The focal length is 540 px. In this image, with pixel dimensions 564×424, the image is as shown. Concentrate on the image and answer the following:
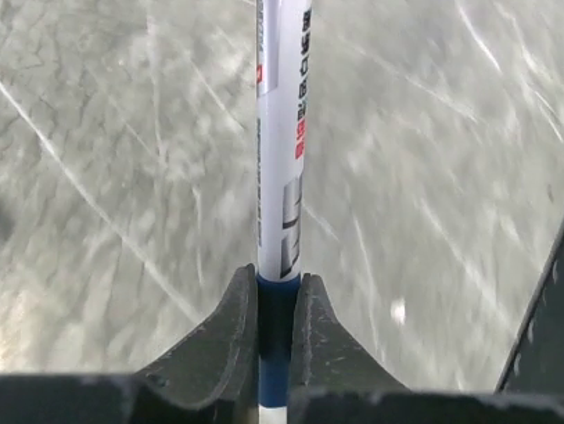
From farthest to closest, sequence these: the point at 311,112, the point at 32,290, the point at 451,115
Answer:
the point at 451,115 > the point at 311,112 > the point at 32,290

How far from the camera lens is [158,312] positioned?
0.814ft

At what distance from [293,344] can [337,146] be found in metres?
0.193

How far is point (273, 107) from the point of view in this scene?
0.355 feet

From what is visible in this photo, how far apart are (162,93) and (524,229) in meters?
0.208

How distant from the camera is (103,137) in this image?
9.78 inches

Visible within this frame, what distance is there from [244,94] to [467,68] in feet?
0.422

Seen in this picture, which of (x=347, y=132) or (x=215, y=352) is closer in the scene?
(x=215, y=352)

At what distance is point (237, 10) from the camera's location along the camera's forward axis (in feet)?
0.882

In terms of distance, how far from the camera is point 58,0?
0.249m

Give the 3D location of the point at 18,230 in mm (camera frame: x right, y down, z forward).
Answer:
(-113, 8, 237)

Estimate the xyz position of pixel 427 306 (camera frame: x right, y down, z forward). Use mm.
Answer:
(77, 50, 281)

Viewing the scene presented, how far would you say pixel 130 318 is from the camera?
9.65 inches

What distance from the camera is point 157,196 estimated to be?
0.827 feet

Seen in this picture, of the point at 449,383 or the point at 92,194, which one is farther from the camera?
the point at 449,383

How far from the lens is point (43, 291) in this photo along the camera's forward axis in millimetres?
237

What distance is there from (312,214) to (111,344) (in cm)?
11.1

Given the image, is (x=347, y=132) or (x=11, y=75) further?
(x=347, y=132)

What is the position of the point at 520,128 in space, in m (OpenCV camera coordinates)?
(0.137, -0.048, 0.305)

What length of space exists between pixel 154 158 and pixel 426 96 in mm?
147

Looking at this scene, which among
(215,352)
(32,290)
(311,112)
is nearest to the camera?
(215,352)

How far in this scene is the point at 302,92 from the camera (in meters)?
0.108

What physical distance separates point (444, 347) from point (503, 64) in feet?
0.536
